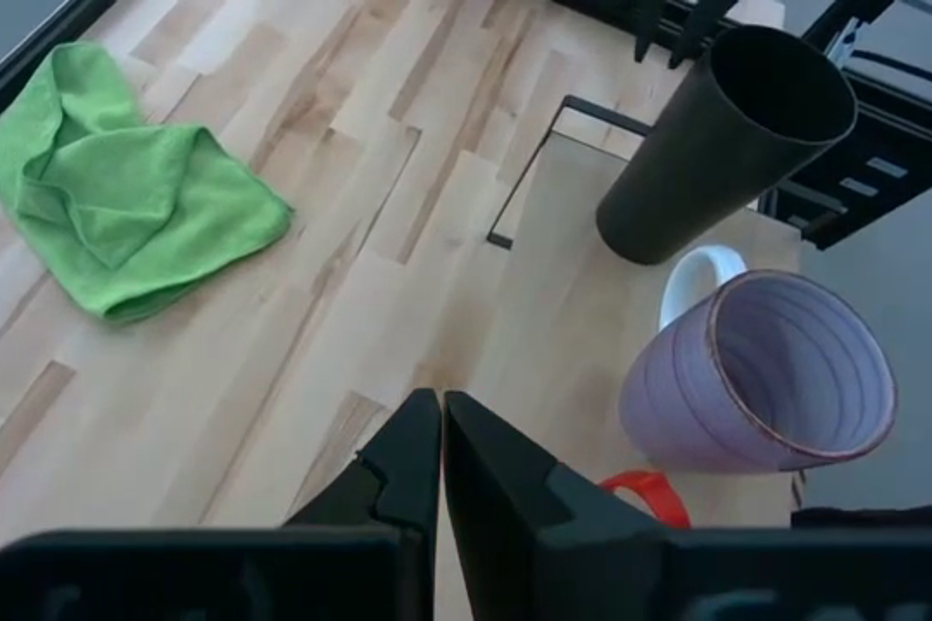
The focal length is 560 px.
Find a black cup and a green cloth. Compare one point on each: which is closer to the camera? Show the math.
Black cup: pixel (732, 118), depth: about 25.2 cm
Green cloth: pixel (137, 207), depth: about 47.9 cm
Compare the depths: 25.2 < 47.9
Answer: black cup
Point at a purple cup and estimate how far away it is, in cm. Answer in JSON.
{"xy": [801, 371], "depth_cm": 27.8}
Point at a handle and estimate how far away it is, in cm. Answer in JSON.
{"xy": [717, 257], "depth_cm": 27.8}
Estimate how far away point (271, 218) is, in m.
0.499
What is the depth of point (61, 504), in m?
0.397
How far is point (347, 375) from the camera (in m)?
0.466
